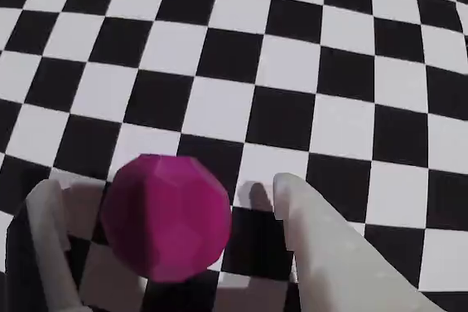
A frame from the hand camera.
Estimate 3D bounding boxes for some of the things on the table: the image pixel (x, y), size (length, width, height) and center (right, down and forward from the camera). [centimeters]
1. magenta faceted ball: [167, 218], [3.1, 3.0, 3.0], [-1.7, 1.8, 11.6] cm

